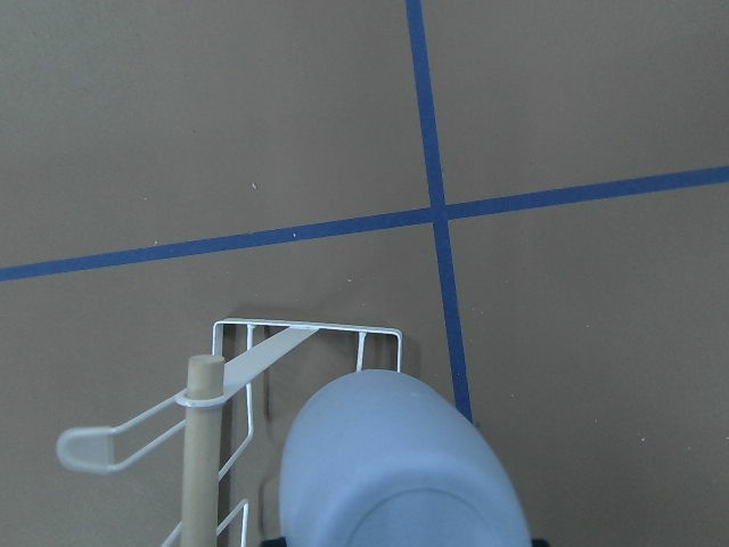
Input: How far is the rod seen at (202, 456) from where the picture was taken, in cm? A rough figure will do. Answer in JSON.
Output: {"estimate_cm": 20}
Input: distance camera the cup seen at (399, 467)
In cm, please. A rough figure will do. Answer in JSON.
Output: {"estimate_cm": 16}
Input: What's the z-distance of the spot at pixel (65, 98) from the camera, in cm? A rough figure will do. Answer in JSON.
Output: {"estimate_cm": 39}
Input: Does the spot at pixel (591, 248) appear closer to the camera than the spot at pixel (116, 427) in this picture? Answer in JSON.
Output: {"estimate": true}
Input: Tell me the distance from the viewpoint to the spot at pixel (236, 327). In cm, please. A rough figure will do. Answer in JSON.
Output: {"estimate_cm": 38}
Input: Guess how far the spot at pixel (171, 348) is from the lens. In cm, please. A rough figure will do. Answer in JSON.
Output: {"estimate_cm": 39}
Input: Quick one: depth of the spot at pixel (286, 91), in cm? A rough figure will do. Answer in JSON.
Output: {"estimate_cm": 36}
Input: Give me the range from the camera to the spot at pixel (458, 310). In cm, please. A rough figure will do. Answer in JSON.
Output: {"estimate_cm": 35}
